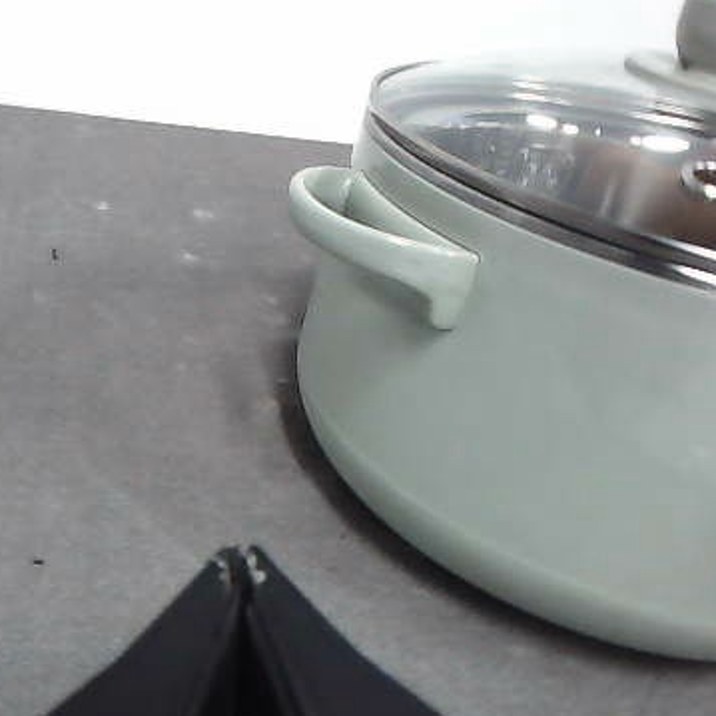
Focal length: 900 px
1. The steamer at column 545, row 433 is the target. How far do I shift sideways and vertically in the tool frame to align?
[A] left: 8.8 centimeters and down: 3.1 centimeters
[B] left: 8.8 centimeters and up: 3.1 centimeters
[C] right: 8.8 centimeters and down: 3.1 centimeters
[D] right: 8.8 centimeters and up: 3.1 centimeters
[C]
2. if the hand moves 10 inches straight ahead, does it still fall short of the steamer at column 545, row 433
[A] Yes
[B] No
[B]
